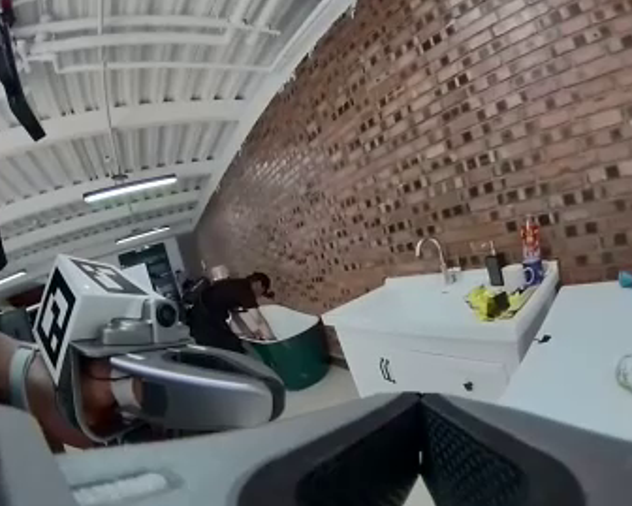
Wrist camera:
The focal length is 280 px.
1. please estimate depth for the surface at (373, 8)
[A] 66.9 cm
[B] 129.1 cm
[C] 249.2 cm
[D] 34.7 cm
B
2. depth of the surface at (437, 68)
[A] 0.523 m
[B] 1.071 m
B
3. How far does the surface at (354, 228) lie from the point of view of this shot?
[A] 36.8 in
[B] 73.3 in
B
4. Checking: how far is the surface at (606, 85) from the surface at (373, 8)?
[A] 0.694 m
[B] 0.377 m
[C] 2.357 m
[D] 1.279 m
D
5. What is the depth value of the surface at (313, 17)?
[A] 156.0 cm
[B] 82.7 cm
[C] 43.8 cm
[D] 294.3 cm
A
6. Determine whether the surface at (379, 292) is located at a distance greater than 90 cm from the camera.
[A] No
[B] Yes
B
